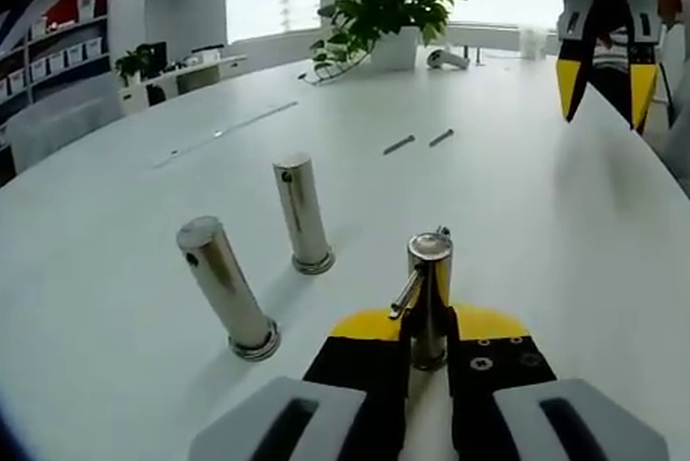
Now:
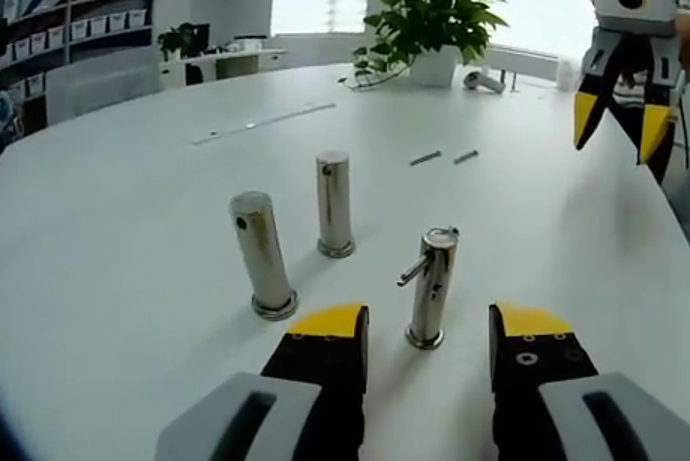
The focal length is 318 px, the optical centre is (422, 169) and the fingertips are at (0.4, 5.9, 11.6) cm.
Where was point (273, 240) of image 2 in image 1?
[235, 270]
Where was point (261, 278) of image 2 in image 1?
[231, 316]
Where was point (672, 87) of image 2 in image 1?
[656, 44]
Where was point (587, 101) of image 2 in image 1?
[570, 68]
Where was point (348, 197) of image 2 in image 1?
[316, 203]
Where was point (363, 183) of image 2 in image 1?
[335, 183]
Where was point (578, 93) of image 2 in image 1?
[558, 61]
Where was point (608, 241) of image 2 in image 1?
[606, 210]
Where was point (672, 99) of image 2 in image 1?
[657, 56]
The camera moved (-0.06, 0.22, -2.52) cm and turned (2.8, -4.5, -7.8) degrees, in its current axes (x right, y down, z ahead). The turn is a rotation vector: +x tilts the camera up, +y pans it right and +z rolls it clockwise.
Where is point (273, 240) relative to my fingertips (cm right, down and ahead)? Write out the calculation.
In image 1: (235, 270)
Lens distortion: too large to triangulate
Depth by eye: about 13.0 cm
Right of the camera: about -6.8 cm
Down from the camera: about 3.2 cm
From the fingertips = (right, down, depth) - fingertips = (-6.8, 3.2, 13.0) - (0.4, 5.9, 11.6) = (-7.2, -2.7, 1.4) cm
Would the fingertips close on that exact spot? no
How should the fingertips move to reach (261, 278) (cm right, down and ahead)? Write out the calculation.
In image 1: (231, 316)
Lens distortion: too large to triangulate
Depth by eye: about 12.9 cm
Right of the camera: about -7.6 cm
Down from the camera: about 5.1 cm
From the fingertips = (right, down, depth) - fingertips = (-7.6, 5.1, 12.9) - (0.4, 5.9, 11.6) = (-8.0, -0.8, 1.3) cm
Would the fingertips close on that exact spot? no
